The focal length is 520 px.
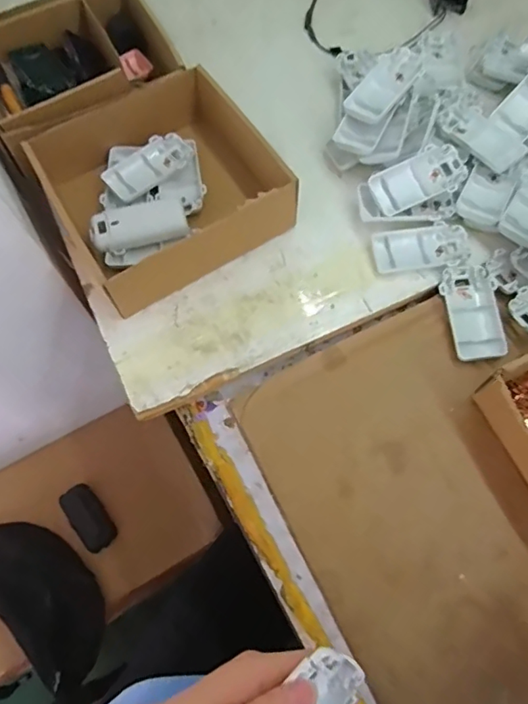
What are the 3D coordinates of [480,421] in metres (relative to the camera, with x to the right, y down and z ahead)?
(0.194, 0.062, 0.469)

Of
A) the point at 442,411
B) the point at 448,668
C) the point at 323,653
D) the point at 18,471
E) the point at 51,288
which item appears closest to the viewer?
the point at 323,653

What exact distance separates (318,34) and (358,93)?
0.17m

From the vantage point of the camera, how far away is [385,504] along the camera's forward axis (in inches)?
17.32

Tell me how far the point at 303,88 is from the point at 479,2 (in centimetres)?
26.5

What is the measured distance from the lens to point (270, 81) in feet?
2.05

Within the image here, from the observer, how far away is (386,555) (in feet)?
1.40

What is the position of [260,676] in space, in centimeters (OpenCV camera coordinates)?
(-0.3, 20.9, 33.4)

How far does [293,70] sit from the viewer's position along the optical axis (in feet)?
2.05

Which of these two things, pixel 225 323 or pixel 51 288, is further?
pixel 51 288

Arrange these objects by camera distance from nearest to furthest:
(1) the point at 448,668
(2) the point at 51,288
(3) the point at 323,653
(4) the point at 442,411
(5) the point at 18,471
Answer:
(3) the point at 323,653 → (1) the point at 448,668 → (4) the point at 442,411 → (2) the point at 51,288 → (5) the point at 18,471

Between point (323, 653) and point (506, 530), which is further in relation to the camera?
point (506, 530)

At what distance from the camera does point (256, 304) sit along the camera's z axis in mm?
510

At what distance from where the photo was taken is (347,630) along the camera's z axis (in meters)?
0.41

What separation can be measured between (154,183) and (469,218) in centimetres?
32.2

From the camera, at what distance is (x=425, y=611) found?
407mm

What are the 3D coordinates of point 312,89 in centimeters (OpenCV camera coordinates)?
(5.7, -30.6, 61.1)

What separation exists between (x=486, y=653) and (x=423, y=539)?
0.09 m

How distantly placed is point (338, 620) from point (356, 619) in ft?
0.04

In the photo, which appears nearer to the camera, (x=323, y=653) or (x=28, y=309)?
(x=323, y=653)

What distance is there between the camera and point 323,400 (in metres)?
0.48

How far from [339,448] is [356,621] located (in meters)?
0.14

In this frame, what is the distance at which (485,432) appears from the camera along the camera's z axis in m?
0.47
